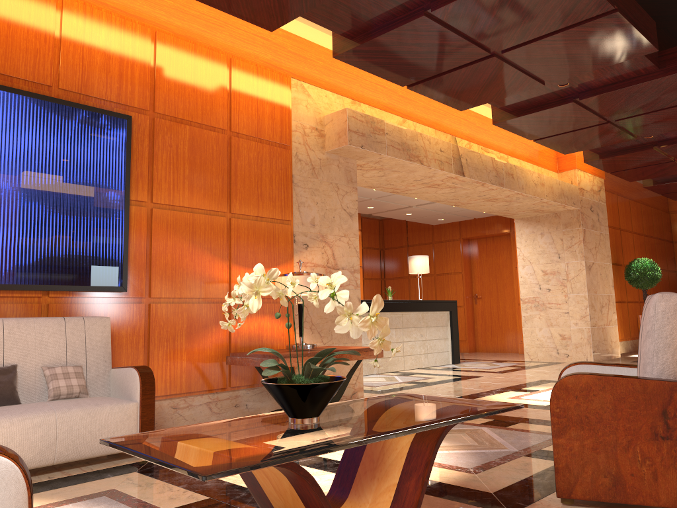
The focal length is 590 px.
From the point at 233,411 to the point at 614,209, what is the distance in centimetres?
1055

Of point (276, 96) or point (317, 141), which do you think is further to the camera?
point (317, 141)

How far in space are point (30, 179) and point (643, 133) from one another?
755cm

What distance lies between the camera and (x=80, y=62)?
184 inches

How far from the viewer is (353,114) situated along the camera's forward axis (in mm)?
6486

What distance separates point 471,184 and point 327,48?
297 cm

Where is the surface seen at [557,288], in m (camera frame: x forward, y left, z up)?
(10.88, -4.06, -1.07)

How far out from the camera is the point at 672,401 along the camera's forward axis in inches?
100

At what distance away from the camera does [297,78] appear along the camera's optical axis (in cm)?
641

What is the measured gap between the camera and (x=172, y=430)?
2140 millimetres

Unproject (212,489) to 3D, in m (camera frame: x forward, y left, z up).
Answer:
(3.11, 0.67, -1.37)

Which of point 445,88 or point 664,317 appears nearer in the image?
point 664,317

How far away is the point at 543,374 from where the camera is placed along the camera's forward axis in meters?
8.44

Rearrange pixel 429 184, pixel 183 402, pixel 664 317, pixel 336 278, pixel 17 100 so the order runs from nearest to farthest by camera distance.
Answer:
pixel 336 278 → pixel 664 317 → pixel 17 100 → pixel 183 402 → pixel 429 184

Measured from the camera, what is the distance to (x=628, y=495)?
2.57 meters

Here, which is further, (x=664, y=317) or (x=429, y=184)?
(x=429, y=184)

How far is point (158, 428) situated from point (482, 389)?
3.87 metres

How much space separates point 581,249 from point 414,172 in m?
4.66

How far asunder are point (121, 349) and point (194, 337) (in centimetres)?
66

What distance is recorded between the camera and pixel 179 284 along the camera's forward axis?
16.6ft

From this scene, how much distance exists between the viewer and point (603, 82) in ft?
21.2

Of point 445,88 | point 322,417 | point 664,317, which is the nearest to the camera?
point 322,417

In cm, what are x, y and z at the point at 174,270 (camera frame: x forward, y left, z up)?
(503, 141, -34)
